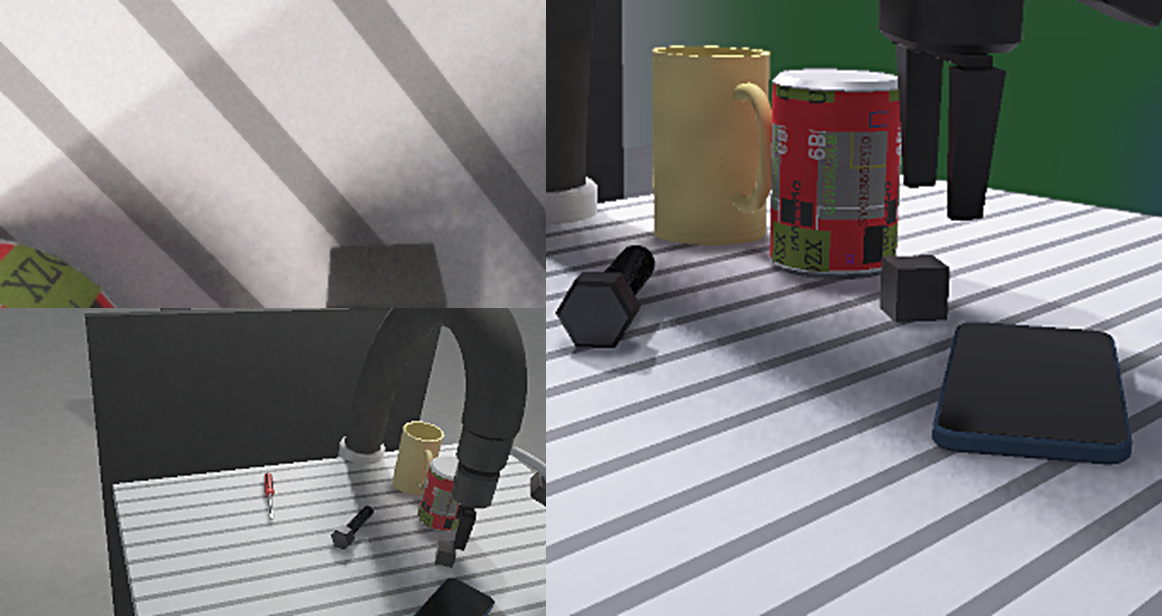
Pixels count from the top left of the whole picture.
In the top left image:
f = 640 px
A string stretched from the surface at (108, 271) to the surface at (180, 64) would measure 6 cm.
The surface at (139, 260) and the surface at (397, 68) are 9 cm apart.
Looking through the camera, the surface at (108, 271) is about 18 cm away.
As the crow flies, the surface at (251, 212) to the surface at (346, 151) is 3 cm.
